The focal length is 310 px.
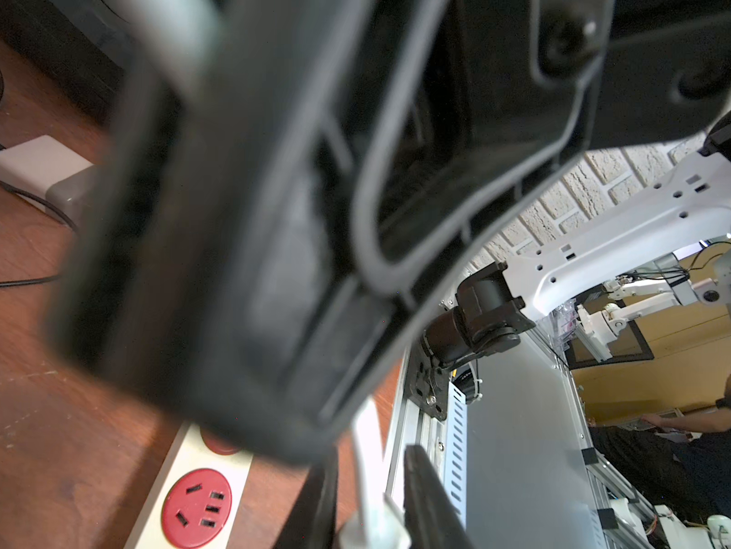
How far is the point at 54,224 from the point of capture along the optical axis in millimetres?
212

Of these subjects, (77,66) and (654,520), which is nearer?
(77,66)

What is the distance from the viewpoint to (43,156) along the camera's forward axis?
0.205m

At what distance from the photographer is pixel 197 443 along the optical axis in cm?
18.3

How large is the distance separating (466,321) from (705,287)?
242 mm

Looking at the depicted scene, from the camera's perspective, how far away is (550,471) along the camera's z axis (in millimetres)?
511

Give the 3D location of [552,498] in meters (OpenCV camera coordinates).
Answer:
(0.300, 0.335, 0.475)

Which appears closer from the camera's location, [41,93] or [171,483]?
[171,483]

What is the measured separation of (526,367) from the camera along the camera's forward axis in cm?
64.2

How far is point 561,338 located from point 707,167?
662mm

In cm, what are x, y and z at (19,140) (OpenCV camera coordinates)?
(-24.0, -8.8, 22.2)

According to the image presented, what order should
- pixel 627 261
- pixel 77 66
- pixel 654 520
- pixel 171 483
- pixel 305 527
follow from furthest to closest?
pixel 654 520 > pixel 627 261 > pixel 77 66 > pixel 171 483 > pixel 305 527

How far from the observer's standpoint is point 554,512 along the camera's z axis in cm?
46.2

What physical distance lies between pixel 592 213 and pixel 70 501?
0.845 meters

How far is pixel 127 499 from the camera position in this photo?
173 millimetres

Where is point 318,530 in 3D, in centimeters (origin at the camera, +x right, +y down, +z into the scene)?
(-1.0, 4.9, 6.2)

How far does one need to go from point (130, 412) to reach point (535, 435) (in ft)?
1.945

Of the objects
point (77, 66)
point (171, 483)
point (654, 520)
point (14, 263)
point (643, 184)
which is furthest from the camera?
point (654, 520)

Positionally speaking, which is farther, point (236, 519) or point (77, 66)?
point (77, 66)

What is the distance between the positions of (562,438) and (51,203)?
0.808 m

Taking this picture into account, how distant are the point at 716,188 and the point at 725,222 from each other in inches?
1.13

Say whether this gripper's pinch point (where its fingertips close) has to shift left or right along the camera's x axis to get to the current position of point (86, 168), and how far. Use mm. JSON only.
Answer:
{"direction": "left", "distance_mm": 195}

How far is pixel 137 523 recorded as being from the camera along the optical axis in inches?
6.58

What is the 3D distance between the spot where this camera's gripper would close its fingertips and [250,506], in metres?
0.169

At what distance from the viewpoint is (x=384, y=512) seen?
62 millimetres

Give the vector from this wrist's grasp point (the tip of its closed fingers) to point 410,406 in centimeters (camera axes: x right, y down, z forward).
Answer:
(5.0, 9.2, 26.1)

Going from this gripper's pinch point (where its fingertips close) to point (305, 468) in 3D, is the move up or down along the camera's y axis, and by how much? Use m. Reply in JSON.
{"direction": "up", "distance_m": 0.028}
